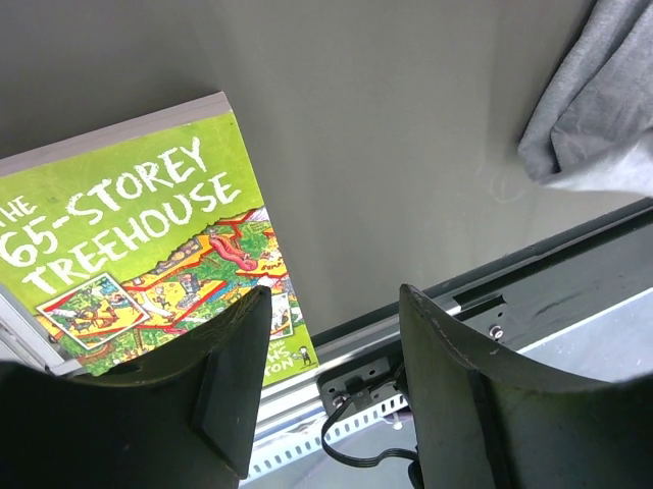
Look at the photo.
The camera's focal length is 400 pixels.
The distance from the gripper fingertips to the grey cloth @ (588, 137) is what, in inches? Number only.
11.0

